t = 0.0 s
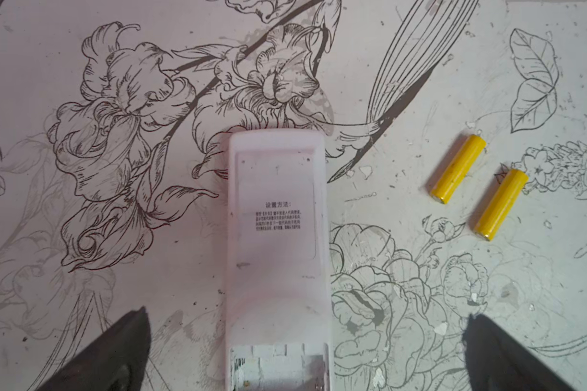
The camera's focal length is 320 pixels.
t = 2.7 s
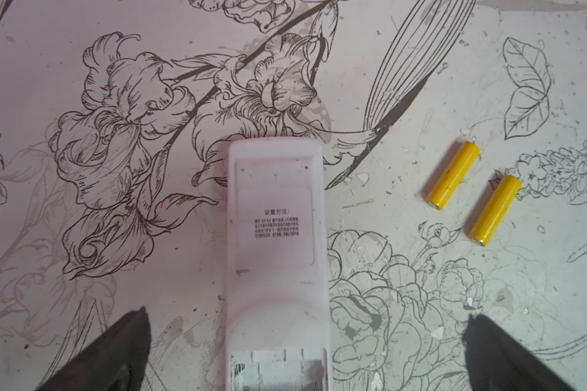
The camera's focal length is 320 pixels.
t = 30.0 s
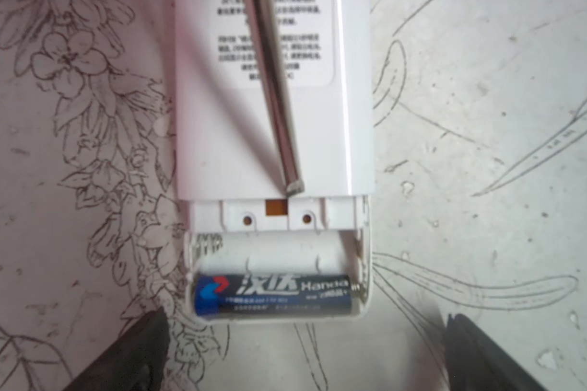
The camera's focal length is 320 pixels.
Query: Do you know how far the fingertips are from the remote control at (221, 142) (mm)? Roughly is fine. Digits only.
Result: 57
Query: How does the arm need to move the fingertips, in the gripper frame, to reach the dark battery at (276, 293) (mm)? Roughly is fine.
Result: left: 7, then up: 14, then forward: 2
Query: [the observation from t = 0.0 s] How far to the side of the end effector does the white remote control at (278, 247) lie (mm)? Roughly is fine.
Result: left: 13
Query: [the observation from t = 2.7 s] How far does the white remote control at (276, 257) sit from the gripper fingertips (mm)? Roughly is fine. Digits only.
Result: 85
